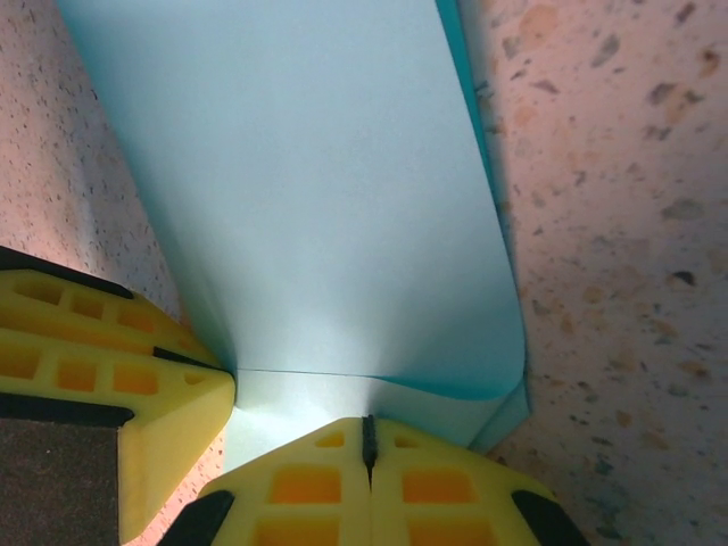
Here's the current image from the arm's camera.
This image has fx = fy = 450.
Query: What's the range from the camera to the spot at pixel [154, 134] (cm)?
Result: 11.4cm.
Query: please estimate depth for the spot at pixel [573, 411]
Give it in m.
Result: 0.067m.
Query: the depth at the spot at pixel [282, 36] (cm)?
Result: 8.0cm.
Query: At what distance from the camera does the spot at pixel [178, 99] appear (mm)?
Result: 104mm.
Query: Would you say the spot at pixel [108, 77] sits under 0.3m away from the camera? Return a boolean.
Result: True
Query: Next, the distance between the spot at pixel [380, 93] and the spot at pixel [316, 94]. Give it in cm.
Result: 1.4cm.
